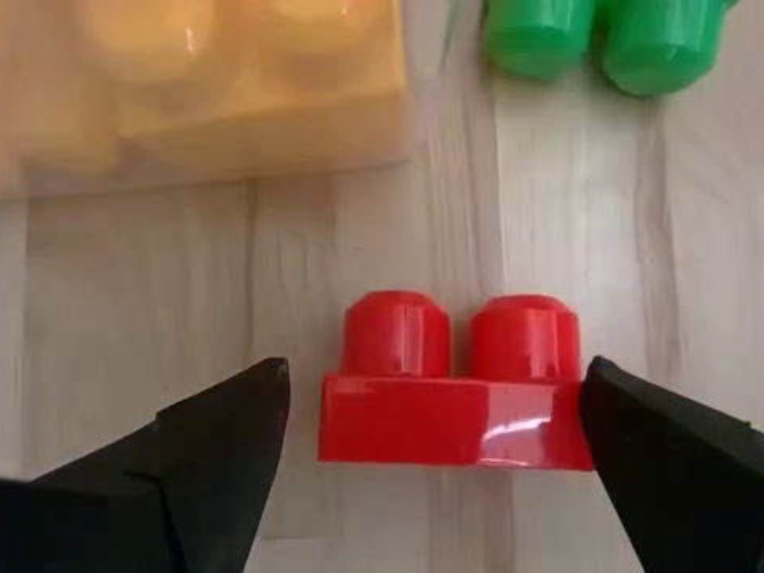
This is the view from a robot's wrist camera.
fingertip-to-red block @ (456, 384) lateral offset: Right 0.4cm
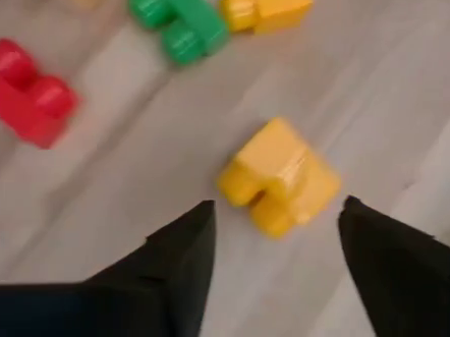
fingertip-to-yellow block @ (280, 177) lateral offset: Right 1.2cm
